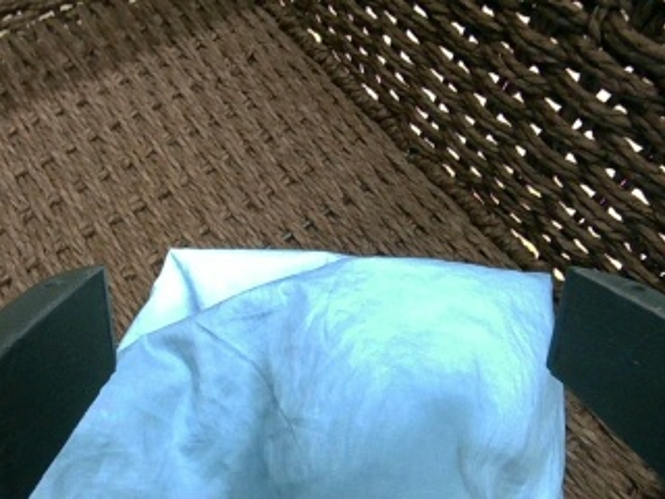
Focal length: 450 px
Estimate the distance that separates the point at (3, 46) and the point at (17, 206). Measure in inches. 4.0 inches
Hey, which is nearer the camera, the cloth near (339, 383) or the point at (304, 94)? the cloth near (339, 383)
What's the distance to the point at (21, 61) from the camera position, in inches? 8.9 inches
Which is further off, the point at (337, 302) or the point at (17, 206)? the point at (17, 206)
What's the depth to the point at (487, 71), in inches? 6.7 inches
